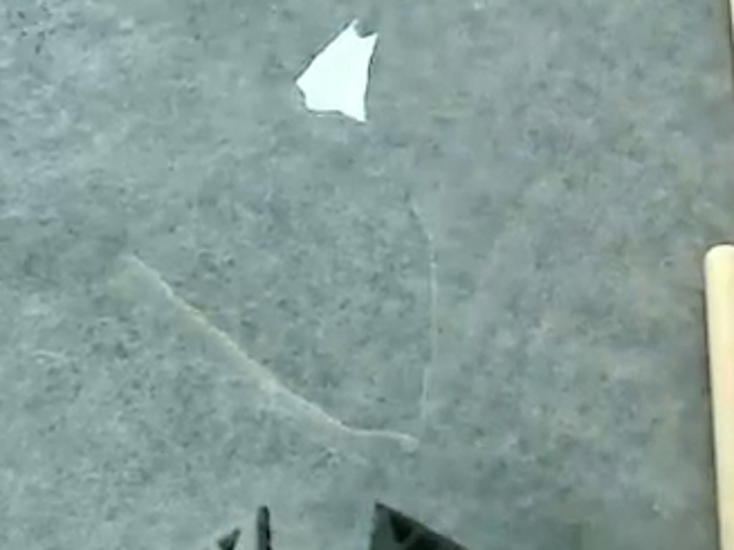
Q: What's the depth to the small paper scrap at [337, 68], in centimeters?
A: 18.3cm
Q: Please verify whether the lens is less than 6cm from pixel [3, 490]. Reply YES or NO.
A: NO
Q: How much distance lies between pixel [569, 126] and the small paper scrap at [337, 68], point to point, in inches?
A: 1.6in
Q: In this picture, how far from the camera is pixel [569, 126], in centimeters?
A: 17.8cm
